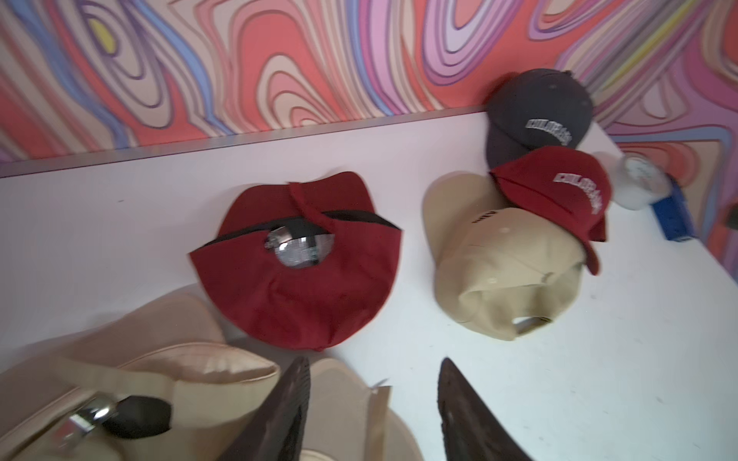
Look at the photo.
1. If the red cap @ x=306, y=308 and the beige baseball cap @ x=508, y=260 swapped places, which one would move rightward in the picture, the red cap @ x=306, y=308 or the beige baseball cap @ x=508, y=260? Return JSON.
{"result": "the red cap"}
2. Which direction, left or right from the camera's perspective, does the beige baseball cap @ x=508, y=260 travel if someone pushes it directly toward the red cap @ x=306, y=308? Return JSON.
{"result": "left"}
